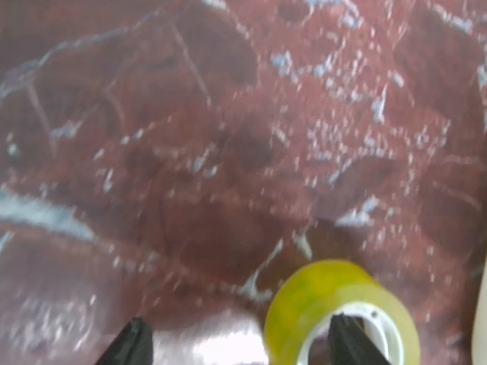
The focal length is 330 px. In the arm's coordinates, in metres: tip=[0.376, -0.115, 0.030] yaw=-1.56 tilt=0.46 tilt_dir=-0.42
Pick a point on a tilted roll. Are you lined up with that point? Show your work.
Tilted roll: at (319, 288)
Going straight down, the gripper lands at: (232, 305)
Error right in the image ≈ 0.025 m
Error up in the image ≈ 0.008 m
Image right, in the arm's axes = (cos(yaw), sin(yaw)) = (cos(-1.56), sin(-1.56)) = (0.011, -1.000)
Image up, in the arm's axes = (-sin(yaw), cos(yaw)) = (1.000, 0.011)
Move = error right × image right + error up × image up = 0.025 × (0.011, -1.000) + 0.008 × (1.000, 0.011) = (0.008, -0.025) m
Goal = tip + move = (0.376, -0.115) + (0.008, -0.025) = (0.384, -0.140) m
Distance to move = √(0.008² + (-0.025)²) = 0.026 m
Lined up (within 0.02 m)? 0.026 ≥ 0.02, so no
